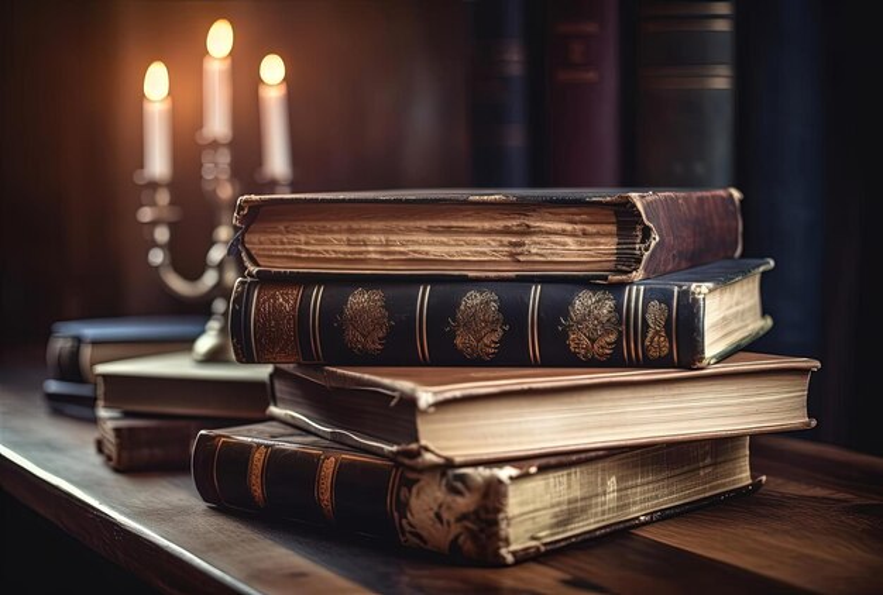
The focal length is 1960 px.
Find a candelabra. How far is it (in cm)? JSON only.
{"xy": [215, 258], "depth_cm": 139.3}
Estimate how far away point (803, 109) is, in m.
1.188
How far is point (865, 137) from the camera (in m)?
1.206
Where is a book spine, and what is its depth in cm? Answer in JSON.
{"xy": [467, 324], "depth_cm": 101.3}
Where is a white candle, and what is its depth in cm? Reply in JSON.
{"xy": [274, 121], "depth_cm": 137.9}
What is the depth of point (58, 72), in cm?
177.5
